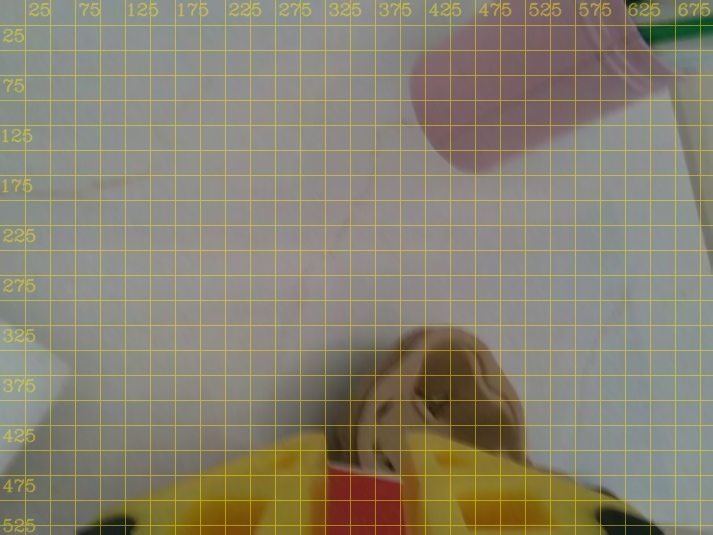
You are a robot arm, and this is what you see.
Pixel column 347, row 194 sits 337 millimetres from the camera.
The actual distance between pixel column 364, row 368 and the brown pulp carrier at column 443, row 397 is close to 50 millimetres.
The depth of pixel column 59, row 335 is 233 millimetres.
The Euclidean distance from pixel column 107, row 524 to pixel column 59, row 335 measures 200 millimetres.
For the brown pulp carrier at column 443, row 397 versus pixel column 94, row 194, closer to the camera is pixel column 94, row 194.
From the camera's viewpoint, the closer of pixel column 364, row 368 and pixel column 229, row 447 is pixel column 229, row 447.
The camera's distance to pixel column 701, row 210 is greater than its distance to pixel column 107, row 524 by 601 millimetres.
